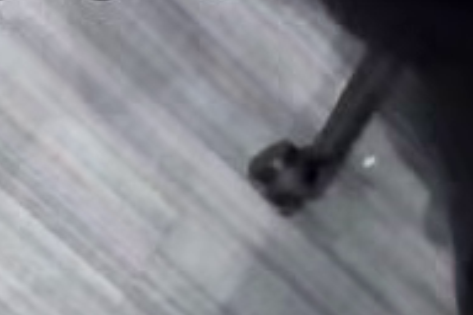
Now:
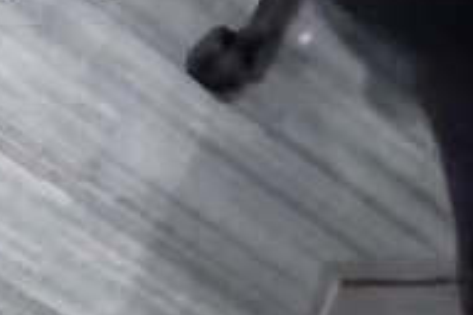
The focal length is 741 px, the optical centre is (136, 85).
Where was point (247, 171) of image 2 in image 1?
[298, 284]
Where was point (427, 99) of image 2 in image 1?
on the gripper
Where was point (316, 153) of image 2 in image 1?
[369, 274]
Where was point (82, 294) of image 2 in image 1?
out of view
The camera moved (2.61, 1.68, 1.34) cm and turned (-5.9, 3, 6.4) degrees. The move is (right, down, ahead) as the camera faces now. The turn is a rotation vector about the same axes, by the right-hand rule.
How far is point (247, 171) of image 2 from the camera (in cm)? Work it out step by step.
In image 1: (298, 284)
Lens distortion: small
Without the rotation = (298, 284) rotated by (5.9, -3, -6.4) degrees = (271, 186)
Shift in x = 271 - 247 = 24 px
Pixels from centre = 271 - 136 = 135 px
Depth = (focal length * move right - pixels from centre * move ahead) / shift = (741 * 2.61 - 135 * 1.34) / 24 = (1934.01 - 180.9) / 24 = 1753.11 / 24 = 73.0 cm
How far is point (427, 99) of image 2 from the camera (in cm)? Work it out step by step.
In image 1: it moves with the camera, so can't triangulate
Depth by eye: about 6.3 cm
